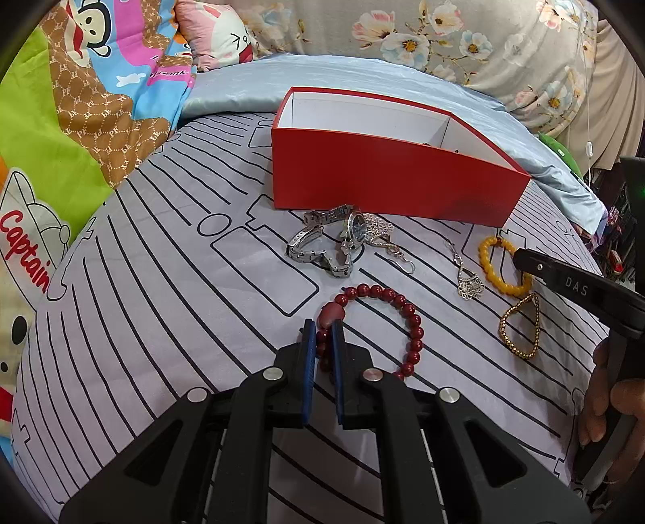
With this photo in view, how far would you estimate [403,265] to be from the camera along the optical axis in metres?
0.16

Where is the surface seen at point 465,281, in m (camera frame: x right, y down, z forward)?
(0.103, 0.014, 0.158)

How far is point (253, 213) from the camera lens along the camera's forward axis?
0.598ft

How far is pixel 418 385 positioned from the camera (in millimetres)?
112

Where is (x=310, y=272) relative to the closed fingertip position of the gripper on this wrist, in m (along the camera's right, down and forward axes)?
(-0.007, -0.028, 0.022)

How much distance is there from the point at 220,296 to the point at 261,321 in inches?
1.18

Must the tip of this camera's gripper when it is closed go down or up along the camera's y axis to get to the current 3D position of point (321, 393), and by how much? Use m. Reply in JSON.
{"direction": "down", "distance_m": 0.028}

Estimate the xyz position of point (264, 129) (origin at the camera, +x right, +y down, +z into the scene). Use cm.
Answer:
(-8.0, -18.1, 29.9)

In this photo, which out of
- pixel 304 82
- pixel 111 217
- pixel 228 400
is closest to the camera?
pixel 228 400

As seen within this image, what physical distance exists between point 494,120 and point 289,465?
0.91m

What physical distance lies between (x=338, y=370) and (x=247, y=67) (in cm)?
86.1

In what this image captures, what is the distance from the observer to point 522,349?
0.406ft

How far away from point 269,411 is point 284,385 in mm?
12

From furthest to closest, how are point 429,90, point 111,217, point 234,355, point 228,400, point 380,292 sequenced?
point 429,90
point 111,217
point 380,292
point 234,355
point 228,400

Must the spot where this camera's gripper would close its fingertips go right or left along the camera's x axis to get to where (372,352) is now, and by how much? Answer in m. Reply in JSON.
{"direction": "right", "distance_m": 0.026}

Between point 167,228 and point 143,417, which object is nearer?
point 143,417

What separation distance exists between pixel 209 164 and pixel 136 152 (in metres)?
0.17

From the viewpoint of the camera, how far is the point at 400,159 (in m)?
0.15

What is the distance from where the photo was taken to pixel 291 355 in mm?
92

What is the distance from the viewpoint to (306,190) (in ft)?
0.57

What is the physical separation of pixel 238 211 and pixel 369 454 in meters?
0.18

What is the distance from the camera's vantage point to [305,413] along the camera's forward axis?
0.07m

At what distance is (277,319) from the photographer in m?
0.13

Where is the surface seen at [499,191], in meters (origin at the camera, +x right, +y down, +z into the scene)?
(0.156, -0.062, 0.171)

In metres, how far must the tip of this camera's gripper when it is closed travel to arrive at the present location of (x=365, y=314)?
0.03

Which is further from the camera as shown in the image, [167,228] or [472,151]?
[472,151]

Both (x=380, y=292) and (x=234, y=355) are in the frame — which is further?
(x=380, y=292)
